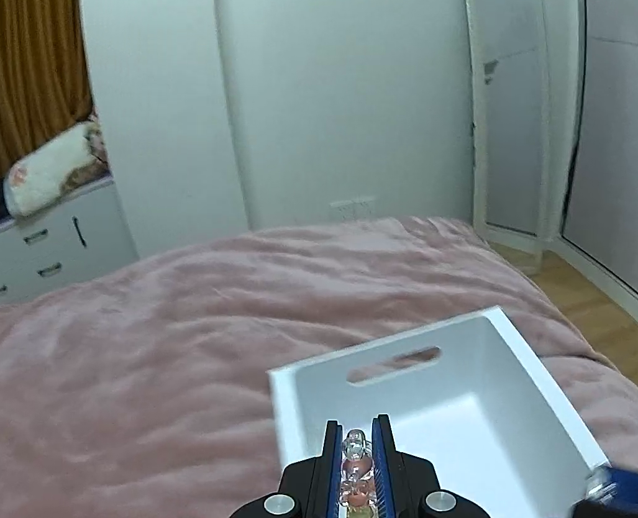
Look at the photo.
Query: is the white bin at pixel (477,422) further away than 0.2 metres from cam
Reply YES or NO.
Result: YES
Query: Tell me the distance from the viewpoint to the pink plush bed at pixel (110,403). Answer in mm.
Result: About 376 millimetres.
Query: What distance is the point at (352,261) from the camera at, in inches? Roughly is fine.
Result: Its depth is about 21 inches.
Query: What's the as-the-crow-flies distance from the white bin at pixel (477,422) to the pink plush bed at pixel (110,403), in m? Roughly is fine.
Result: Looks like 0.40 metres.
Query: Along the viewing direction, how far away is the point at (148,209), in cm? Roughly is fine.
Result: Roughly 109 centimetres.
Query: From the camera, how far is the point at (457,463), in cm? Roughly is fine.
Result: Estimated at 26 centimetres.
